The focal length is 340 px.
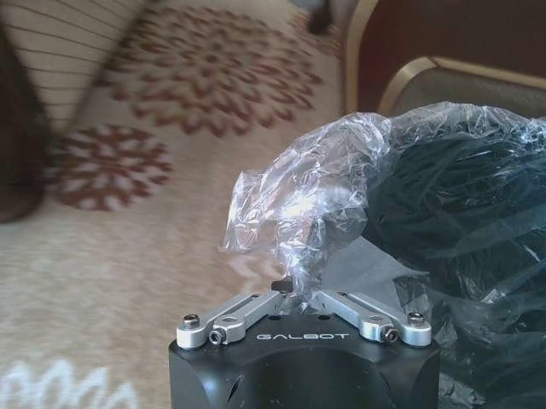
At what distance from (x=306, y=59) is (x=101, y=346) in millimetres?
873

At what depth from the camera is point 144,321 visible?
0.469 metres

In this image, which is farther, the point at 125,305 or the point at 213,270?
the point at 213,270

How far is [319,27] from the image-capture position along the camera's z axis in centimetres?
105.1

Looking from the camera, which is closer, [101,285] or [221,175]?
[101,285]

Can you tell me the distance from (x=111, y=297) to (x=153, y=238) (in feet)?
0.364

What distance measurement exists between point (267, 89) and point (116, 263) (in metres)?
0.557

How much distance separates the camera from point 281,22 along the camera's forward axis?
1078mm

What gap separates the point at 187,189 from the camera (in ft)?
2.027

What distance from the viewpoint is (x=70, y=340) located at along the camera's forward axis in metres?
0.438

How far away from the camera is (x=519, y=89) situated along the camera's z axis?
43.2 cm

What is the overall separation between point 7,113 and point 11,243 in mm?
202

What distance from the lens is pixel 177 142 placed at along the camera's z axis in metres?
0.683

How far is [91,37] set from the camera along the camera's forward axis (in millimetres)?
629

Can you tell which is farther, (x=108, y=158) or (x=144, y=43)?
(x=144, y=43)

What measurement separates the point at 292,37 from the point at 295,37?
0.011 m

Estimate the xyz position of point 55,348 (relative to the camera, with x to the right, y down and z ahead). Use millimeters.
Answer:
(-283, 181, 429)

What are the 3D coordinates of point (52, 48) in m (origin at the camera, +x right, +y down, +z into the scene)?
(-0.343, -0.248, 0.513)

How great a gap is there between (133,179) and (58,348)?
0.297 meters

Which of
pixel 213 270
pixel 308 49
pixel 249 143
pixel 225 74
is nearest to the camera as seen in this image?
pixel 213 270

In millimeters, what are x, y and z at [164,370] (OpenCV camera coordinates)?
(-145, 212, 438)

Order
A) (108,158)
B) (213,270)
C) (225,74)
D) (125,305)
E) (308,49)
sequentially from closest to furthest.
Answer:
(125,305) → (213,270) → (108,158) → (225,74) → (308,49)

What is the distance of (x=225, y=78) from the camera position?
0.842 meters
